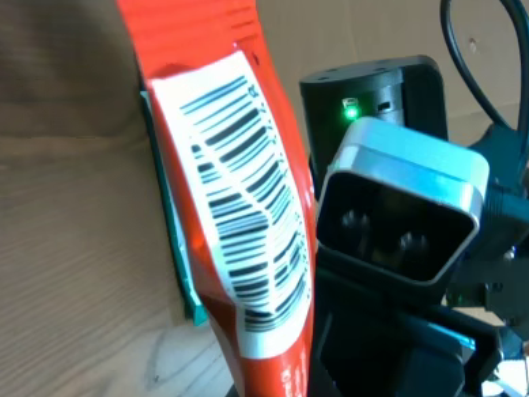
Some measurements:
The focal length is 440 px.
Actual length of the barcode, please. Round it. Tell me briefly.
Answer: 4 cm end to end.
Let me know the depth of the red packet. Round it. Answer in a sentence.
Answer: That's 5 cm.
Along the viewing direction, how far away is the barcode? Round it. Tell me briefly.
Answer: Around 5 cm.
